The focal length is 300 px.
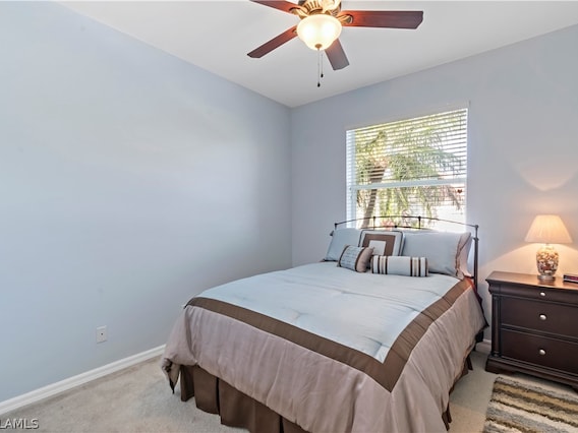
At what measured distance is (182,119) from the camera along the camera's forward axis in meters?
2.83

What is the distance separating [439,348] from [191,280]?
2.21 m

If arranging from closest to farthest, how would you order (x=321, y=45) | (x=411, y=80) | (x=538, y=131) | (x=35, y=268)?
1. (x=321, y=45)
2. (x=35, y=268)
3. (x=538, y=131)
4. (x=411, y=80)

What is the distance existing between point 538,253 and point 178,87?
10.8ft

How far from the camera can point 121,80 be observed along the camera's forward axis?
7.93 feet

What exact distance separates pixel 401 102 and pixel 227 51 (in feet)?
5.90

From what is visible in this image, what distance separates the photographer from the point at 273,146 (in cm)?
383

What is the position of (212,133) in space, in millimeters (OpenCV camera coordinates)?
(-788, -852, 3092)

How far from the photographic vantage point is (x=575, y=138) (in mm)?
2266

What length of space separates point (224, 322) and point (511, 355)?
2085 millimetres

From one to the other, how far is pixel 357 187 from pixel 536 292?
191cm

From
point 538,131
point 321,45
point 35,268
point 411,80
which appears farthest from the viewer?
point 411,80

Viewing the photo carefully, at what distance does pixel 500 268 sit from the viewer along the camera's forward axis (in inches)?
101

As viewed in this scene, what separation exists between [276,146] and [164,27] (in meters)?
1.83

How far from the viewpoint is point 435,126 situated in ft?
9.68

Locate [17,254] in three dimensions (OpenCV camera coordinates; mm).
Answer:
(-1732, 244, 1938)

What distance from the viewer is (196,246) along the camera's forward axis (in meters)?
2.95

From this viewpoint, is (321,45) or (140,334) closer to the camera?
(321,45)

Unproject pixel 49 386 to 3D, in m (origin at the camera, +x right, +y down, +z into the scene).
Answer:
(-1.61, 1.15, 2.04)

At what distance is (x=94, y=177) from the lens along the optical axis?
2.27 m

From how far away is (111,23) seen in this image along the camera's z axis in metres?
2.31

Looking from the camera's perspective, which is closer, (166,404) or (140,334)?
(166,404)

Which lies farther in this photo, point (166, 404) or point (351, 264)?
point (351, 264)
